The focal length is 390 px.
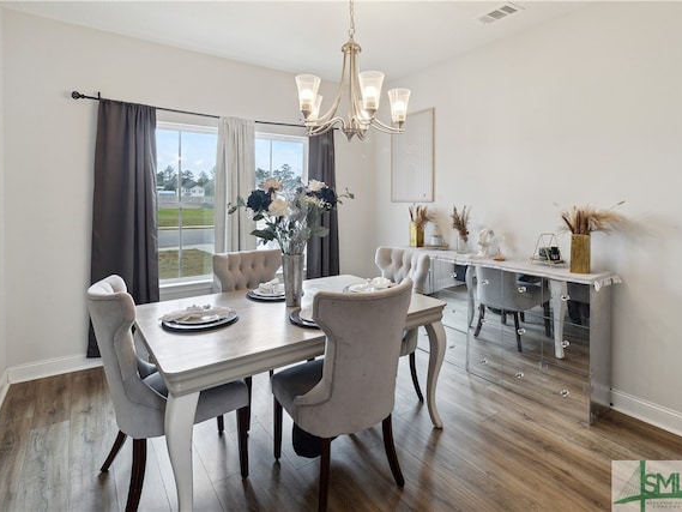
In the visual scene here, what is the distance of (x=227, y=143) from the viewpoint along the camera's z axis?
3.83 meters

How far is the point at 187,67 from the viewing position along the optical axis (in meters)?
3.63

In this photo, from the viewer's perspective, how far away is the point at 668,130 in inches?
92.1

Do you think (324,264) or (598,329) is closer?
(598,329)

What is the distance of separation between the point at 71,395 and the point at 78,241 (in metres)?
1.20

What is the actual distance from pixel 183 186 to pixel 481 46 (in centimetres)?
301

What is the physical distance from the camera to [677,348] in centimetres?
237

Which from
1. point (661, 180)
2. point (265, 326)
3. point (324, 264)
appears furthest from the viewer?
point (324, 264)

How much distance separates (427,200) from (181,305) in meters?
2.65

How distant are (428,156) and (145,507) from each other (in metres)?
3.59

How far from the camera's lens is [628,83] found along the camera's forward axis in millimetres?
2498

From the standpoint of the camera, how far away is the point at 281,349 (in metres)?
1.74

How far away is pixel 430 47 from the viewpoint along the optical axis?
3.47 m

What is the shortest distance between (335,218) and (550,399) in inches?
108

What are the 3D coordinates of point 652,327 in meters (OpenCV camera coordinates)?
(2.01, 0.46, 2.47)

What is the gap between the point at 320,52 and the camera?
363 centimetres

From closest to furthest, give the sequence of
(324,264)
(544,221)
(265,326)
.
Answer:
(265,326), (544,221), (324,264)

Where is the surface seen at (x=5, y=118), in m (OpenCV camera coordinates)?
(-2.47, -1.01, 2.95)

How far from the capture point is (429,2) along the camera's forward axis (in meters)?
2.71

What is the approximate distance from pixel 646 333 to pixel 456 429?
1.40 metres

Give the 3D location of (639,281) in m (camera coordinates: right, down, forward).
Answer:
(1.95, 0.16, 2.51)

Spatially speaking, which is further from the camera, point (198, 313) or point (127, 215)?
point (127, 215)

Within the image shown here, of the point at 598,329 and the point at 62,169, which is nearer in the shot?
the point at 598,329
